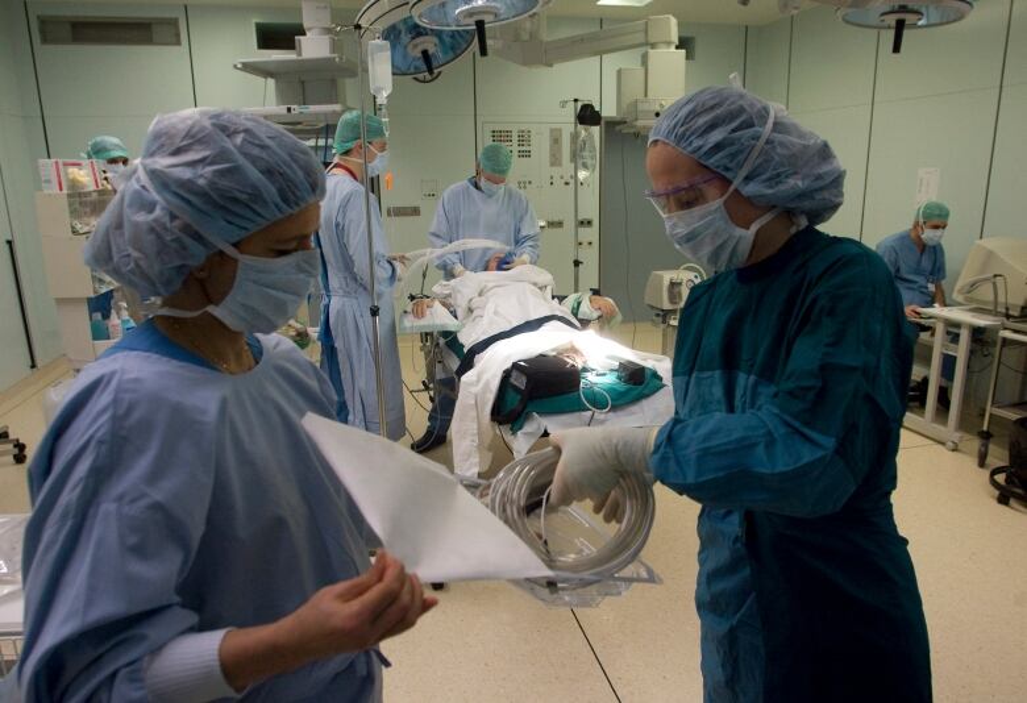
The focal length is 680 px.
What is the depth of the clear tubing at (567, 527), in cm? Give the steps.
Edge pixels: (480, 496), (655, 496)
Real size: about 29.8 cm
Size in the image = 655 - 480 = 175 px
Distance from the camera = focal length * real size / size in the image = 680 * 29.8 / 175 = 115.8 cm
